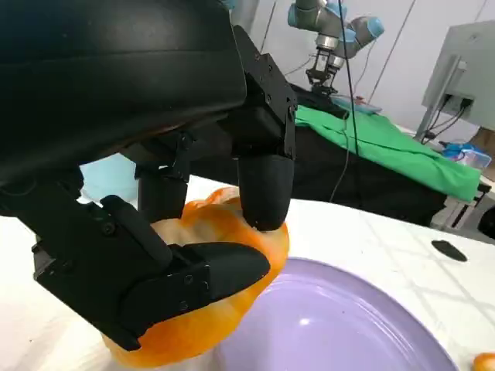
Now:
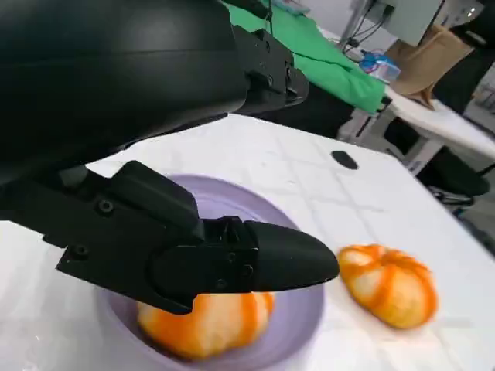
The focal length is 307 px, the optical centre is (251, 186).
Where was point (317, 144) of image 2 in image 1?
[413, 233]
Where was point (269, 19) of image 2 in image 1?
[345, 118]
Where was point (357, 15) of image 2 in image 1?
[432, 111]
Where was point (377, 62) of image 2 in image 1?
[462, 151]
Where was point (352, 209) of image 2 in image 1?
[473, 307]
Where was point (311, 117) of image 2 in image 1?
[399, 207]
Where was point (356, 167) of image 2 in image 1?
[464, 259]
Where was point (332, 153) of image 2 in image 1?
[433, 243]
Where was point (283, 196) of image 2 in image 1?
[389, 286]
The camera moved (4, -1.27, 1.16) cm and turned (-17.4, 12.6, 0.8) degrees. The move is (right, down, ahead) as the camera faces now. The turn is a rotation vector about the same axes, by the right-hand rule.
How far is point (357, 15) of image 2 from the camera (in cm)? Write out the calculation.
Match in image 1: (432, 111)
Lens distortion: small
Corrected for the turn = (432, 111) rotated by (17.4, -12.6, -0.8) degrees = (364, 12)
Shift in x = 364 - 357 = 7 px, too small to triangulate
Estimated depth ≈ 121.7 cm
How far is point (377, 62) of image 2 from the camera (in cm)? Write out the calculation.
Match in image 1: (462, 151)
Lens distortion: small
Corrected for the turn = (462, 151) rotated by (17.4, -12.6, -0.8) degrees = (385, 58)
Shift in x = 385 - 377 = 8 px, too small to triangulate
Estimated depth ≈ 104.7 cm
